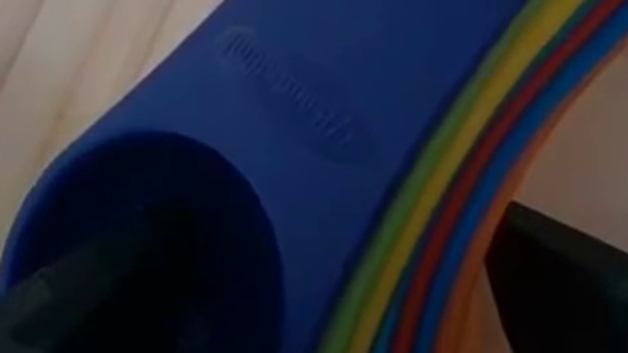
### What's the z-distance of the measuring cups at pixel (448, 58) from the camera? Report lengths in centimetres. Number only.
7.8

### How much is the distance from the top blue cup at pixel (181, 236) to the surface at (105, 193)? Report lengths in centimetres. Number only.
1.6

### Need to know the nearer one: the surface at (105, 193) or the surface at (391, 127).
surface at (391, 127)

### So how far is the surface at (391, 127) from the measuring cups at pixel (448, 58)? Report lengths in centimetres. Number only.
1.1

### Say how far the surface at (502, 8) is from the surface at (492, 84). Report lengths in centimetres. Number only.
0.9

